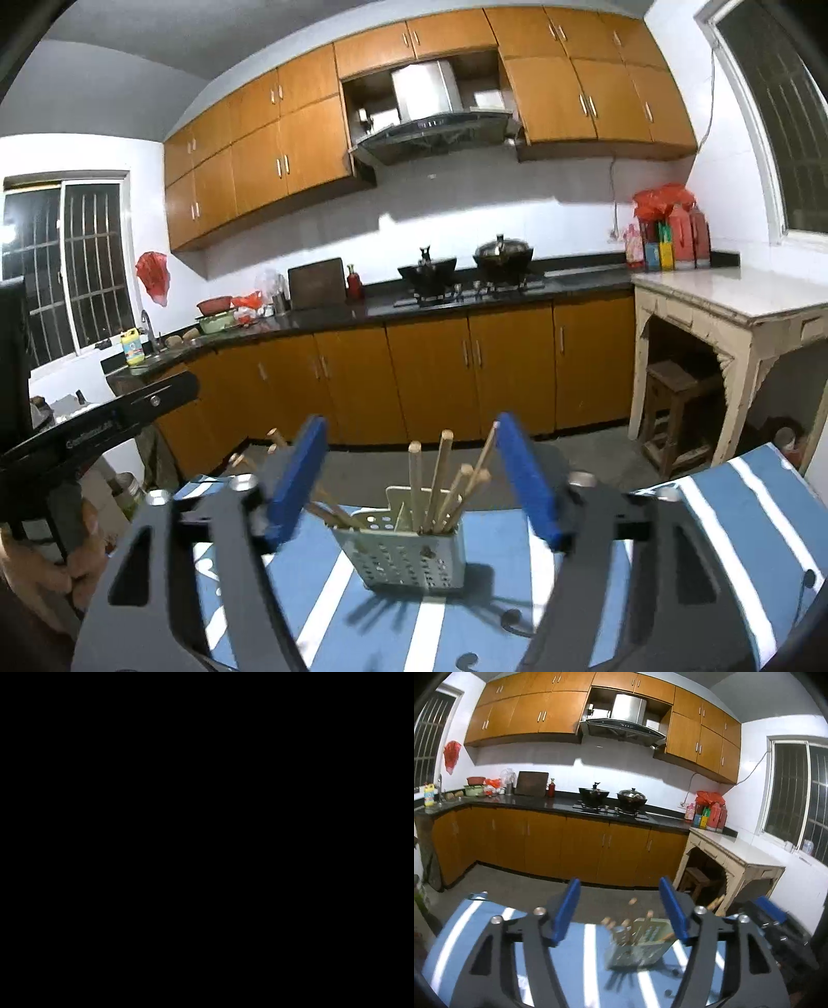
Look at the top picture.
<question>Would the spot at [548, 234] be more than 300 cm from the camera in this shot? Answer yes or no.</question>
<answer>no</answer>
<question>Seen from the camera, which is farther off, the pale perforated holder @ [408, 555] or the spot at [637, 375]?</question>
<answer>the spot at [637, 375]</answer>
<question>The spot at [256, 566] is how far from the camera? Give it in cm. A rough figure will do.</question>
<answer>about 5 cm</answer>
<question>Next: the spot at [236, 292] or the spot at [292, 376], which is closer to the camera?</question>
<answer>the spot at [292, 376]</answer>
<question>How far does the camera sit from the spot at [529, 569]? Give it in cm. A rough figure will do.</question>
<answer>about 30 cm</answer>
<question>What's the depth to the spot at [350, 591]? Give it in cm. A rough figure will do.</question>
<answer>about 31 cm</answer>
